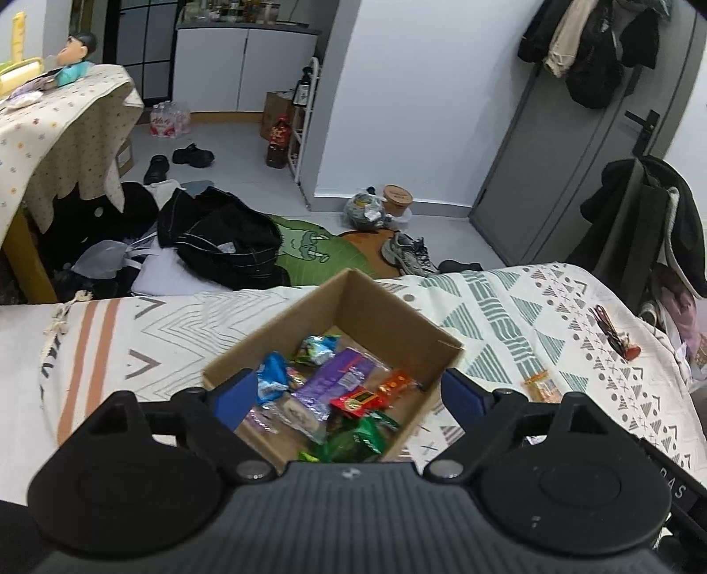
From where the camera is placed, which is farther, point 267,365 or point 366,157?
point 366,157

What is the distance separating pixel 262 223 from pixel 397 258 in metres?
0.495

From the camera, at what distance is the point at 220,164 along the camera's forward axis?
5.009ft

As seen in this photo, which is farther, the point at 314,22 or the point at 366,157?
the point at 314,22

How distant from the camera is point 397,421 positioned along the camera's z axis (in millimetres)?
323

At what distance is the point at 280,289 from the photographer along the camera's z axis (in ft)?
1.386

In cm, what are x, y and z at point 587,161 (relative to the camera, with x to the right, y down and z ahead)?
(96.4, -53.2, 99.6)

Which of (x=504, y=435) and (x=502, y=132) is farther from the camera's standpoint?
(x=502, y=132)

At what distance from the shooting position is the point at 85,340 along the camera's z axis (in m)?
0.286

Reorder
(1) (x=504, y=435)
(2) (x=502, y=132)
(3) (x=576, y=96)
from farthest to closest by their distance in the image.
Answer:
(2) (x=502, y=132), (3) (x=576, y=96), (1) (x=504, y=435)

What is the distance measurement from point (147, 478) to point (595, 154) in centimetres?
148.4

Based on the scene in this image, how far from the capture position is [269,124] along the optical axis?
1737mm

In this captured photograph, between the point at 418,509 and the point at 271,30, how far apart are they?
2.404 metres

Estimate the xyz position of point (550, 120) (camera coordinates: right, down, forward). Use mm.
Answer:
(898, -774, 1120)

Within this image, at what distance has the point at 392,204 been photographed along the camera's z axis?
1.327m

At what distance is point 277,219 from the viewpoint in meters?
1.290

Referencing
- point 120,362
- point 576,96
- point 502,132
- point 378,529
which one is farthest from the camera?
point 502,132

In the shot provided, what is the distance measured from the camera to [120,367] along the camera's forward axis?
28.3 cm

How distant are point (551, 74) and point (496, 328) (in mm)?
1379

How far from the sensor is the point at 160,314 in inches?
13.37

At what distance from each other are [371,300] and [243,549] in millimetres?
316

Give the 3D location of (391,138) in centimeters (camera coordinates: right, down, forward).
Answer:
(17.1, -64.1, 125.5)

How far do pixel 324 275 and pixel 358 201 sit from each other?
1.216ft
